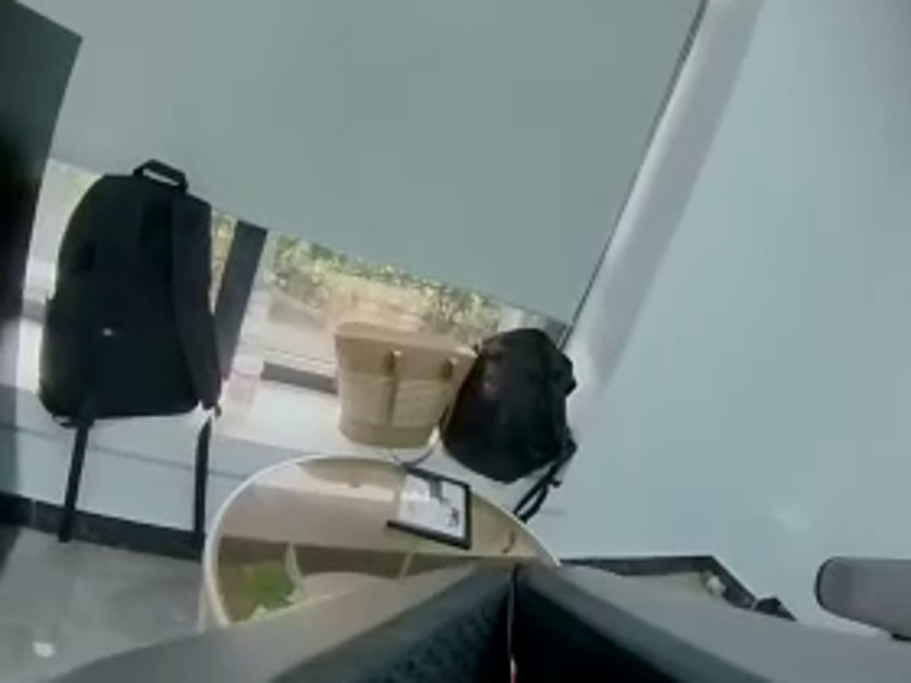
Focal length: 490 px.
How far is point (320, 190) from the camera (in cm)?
113.7
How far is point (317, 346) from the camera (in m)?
1.403
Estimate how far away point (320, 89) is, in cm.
105.7
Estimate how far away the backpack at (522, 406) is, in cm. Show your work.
Physical size ≈ 39.9 cm
Edge pixels: (488, 476), (555, 342)
Size in pixels = √((555 − 488)² + (476 − 342)²) = 150 px
Distance = focal length × physical size / size in pixels = 490 × 39.9 / 150 = 130.3 cm
